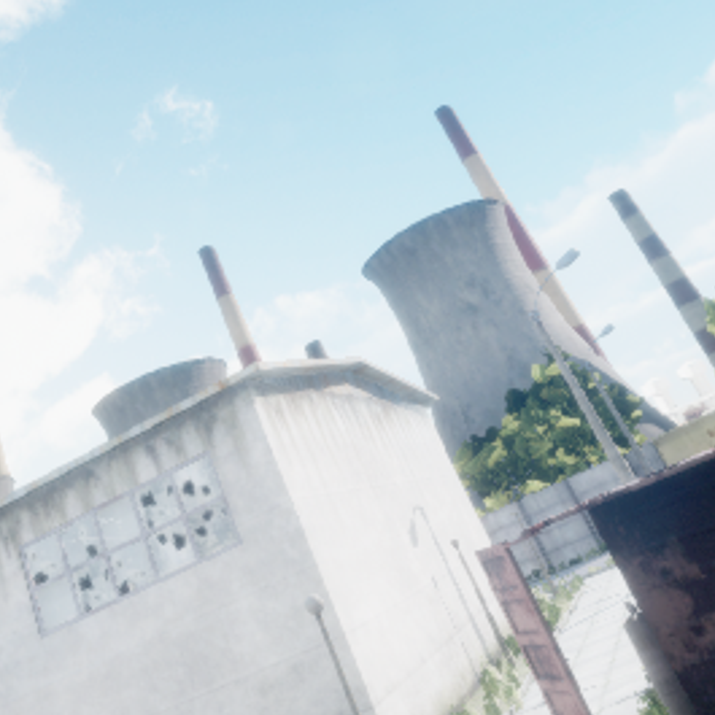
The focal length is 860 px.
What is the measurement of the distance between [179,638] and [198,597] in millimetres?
925

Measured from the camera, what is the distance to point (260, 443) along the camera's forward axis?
19421 mm

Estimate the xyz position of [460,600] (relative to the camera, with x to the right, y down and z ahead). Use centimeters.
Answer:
(258, 648, 2713)

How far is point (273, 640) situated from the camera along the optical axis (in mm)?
19036

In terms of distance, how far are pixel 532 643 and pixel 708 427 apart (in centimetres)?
4646

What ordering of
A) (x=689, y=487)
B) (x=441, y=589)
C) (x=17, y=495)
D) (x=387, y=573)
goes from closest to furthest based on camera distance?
(x=689, y=487) < (x=17, y=495) < (x=387, y=573) < (x=441, y=589)

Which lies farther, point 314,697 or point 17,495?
point 17,495

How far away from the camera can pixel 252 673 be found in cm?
1913

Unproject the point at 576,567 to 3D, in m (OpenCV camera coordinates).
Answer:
(9.99, 9.45, 46.79)

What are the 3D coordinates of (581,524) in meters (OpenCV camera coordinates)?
(11.00, 7.92, 49.64)

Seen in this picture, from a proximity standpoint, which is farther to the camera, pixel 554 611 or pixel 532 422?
pixel 532 422

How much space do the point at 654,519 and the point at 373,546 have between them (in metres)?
10.3

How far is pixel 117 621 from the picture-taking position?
20159 millimetres

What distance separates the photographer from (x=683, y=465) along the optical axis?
11183 mm

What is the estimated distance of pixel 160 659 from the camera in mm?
19770

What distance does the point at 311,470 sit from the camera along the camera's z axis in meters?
21.0

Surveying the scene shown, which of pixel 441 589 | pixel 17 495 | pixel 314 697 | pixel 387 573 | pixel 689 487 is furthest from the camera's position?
pixel 441 589

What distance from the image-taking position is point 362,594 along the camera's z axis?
20.4 meters

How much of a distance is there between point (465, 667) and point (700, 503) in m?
13.5

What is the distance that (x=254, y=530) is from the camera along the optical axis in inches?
761

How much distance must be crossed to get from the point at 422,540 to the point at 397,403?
20.5ft

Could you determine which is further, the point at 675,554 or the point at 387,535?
the point at 387,535

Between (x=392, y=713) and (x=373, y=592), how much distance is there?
269 centimetres
